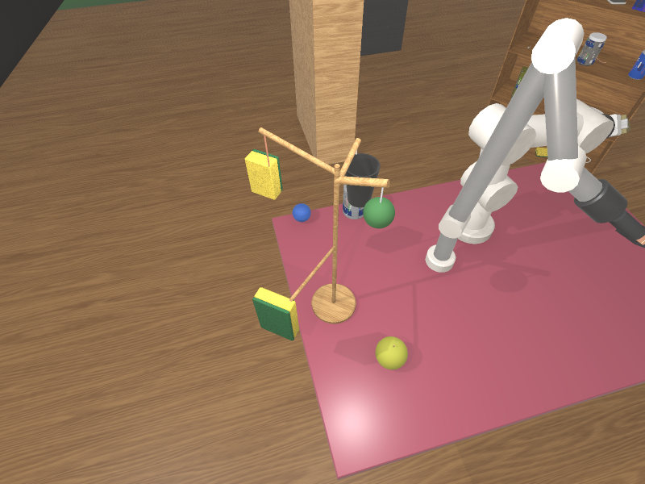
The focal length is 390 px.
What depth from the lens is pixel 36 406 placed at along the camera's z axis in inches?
61.29

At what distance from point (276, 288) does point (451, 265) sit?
3.341 feet

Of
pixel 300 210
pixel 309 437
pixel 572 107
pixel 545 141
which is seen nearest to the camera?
pixel 572 107

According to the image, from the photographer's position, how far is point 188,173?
2.413 metres

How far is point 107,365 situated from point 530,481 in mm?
1708

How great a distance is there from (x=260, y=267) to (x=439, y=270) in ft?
3.605

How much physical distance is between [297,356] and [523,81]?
53.12 inches

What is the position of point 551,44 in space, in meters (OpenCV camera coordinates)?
(0.341, -0.294, 0.580)

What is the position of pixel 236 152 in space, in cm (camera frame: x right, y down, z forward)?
(-56.0, -58.6, 253.5)

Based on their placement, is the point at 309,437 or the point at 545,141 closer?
the point at 545,141

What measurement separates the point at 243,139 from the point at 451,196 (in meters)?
1.746

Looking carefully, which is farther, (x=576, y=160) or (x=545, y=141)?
(x=545, y=141)

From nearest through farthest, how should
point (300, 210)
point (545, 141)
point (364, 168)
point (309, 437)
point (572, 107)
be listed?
point (572, 107) < point (364, 168) < point (545, 141) < point (300, 210) < point (309, 437)

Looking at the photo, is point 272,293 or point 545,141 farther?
point 545,141

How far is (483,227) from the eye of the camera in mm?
1128

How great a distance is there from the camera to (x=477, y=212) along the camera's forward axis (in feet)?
3.527

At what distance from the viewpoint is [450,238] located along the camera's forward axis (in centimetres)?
98.4

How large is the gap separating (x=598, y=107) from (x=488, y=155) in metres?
2.096

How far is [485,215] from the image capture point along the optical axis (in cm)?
108.2

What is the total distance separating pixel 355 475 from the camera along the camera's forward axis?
1396mm

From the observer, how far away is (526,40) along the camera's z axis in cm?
221.2

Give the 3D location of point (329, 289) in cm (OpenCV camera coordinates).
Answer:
(1.8, 12.7, 103.2)

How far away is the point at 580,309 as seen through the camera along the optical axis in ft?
3.295
